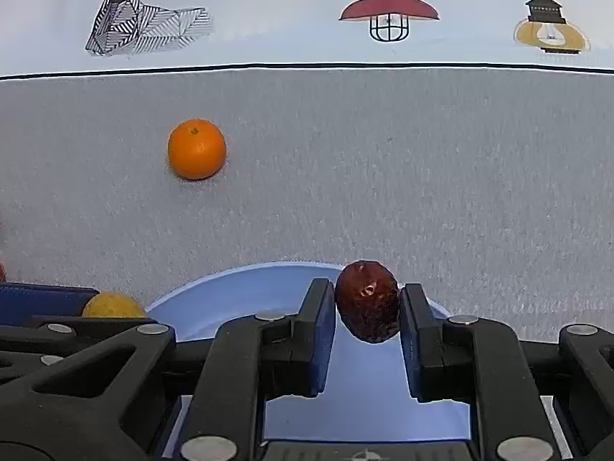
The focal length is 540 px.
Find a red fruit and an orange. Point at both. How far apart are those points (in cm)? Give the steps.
Red fruit: at (366, 289), depth ≈ 14.4 cm
Orange: at (195, 149), depth ≈ 32.0 cm
Offset across the image ≈ 11.5 cm
Depth offset = 32.0 − 14.4 = 17.6 cm
Distance = √(offset across the image² + depth offset²) = √(11.5² + 17.6²) = 21.0 cm
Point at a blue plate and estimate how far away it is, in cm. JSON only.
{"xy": [366, 402], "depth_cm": 22.6}
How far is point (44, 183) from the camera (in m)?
0.327
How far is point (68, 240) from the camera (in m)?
0.294
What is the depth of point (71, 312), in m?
0.171
